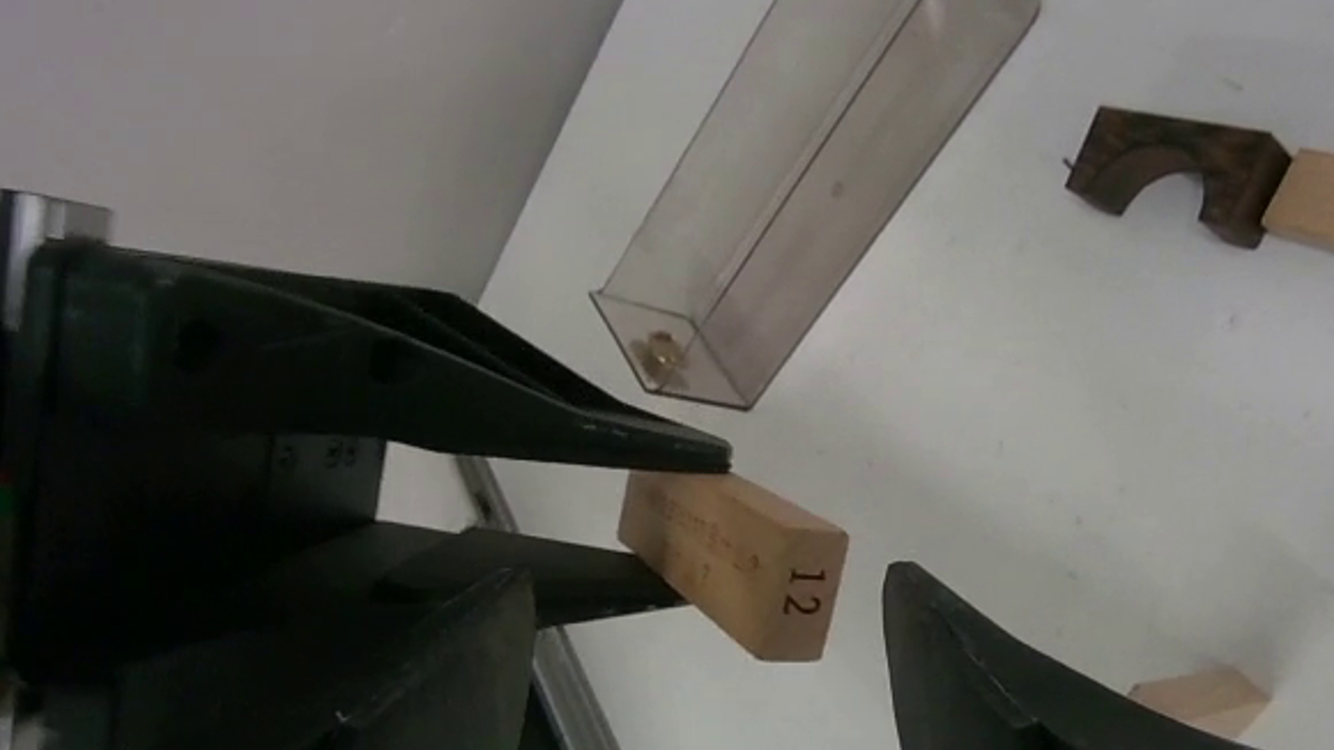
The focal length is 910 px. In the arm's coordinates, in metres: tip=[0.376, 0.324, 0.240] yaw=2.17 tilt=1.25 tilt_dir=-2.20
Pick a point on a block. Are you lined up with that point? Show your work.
Block: pixel (744, 553)
Spot straight below the gripper: (778, 590)
Error right in the picture ≈ -0.009 m
Error up in the picture ≈ 0.008 m
Picture right, in the arm's axes = (cos(yaw), sin(yaw)) = (cos(2.17), sin(2.17)) = (-0.564, 0.826)
Picture up, in the arm's axes = (-sin(yaw), cos(yaw)) = (-0.826, -0.564)
Move = error right * picture right + error up * picture up = -0.009 * (-0.564, 0.826) + 0.008 * (-0.826, -0.564) = (-0.002, -0.012) m
Goal = tip + move = (0.376, 0.324) + (-0.002, -0.012) = (0.374, 0.312) m
Distance to move = sqrt((-0.002)^2 + (-0.012)^2) = 0.012 m
Lined up (within 0.02 m)? 0.012 < 0.02, so yes
